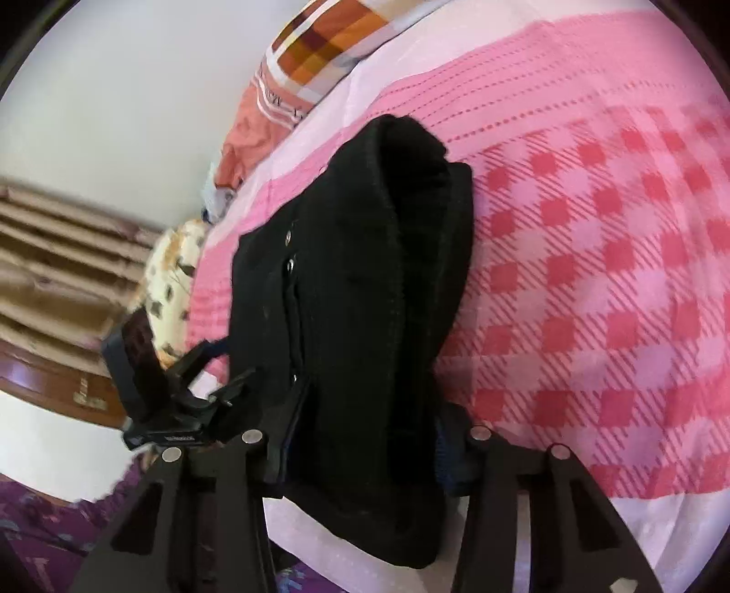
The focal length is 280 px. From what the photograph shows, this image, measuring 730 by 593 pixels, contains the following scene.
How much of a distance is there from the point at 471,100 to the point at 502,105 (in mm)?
26

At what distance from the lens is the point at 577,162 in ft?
0.264

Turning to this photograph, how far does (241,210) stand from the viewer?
0.500 metres

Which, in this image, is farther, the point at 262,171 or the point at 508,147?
the point at 262,171

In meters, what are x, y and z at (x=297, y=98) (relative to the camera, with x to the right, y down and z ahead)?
(-0.107, -0.343, 0.348)

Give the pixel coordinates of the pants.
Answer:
(365, 319)

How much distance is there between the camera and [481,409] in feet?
0.318

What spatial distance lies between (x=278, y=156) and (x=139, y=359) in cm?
39.1

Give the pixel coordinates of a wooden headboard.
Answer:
(55, 255)

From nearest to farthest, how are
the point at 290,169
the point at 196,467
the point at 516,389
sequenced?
the point at 196,467 < the point at 516,389 < the point at 290,169

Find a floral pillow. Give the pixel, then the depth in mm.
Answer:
(175, 277), 710 mm

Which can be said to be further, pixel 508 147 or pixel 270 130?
pixel 270 130

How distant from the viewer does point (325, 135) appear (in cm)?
28.9

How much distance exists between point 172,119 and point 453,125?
754 mm

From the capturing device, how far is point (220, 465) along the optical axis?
6.2cm

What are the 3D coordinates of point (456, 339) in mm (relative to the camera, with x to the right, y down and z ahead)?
(38, 11, 113)

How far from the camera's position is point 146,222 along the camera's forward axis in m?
0.941

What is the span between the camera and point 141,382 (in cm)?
16.0

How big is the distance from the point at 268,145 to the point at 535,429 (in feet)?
1.877

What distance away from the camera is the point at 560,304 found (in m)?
0.082
